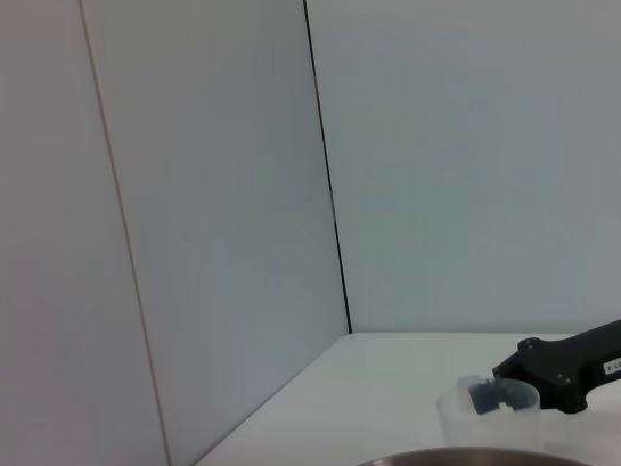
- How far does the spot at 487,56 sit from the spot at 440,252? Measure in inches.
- about 9.8 in
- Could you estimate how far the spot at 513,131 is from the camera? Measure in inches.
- about 32.7 in
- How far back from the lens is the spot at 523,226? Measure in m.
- about 0.850 m
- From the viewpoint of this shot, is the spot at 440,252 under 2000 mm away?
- yes
